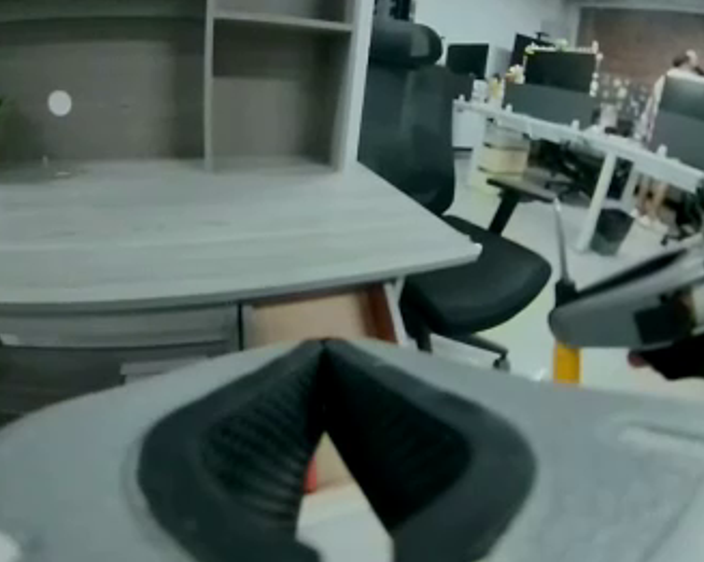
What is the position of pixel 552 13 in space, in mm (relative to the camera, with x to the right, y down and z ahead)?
(2967, -3440, 3187)

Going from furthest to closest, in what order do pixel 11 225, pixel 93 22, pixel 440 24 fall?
pixel 440 24, pixel 93 22, pixel 11 225

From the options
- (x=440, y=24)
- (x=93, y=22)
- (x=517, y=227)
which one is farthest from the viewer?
(x=440, y=24)

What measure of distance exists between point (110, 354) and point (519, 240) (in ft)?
7.448

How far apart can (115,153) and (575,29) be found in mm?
5934

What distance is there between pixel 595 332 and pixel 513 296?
715mm

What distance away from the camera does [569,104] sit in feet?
5.882

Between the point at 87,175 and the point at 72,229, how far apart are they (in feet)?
0.673

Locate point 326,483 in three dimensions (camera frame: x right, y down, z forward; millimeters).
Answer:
(-26, 251, 394)

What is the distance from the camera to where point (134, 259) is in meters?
0.294

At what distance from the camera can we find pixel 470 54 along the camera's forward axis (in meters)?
2.483

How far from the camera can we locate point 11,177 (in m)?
0.371

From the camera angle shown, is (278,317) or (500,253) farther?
(500,253)

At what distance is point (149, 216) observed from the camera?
365mm

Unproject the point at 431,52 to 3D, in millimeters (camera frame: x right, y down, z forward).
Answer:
(302, -770, 936)

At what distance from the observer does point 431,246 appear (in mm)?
407

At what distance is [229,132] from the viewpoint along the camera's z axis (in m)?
0.581

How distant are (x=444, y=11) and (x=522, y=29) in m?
1.313

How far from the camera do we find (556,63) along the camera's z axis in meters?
1.785

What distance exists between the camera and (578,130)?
1.792 metres

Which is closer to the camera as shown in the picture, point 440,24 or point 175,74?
point 175,74

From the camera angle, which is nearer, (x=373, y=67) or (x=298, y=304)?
(x=298, y=304)

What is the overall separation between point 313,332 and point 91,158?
55.1cm
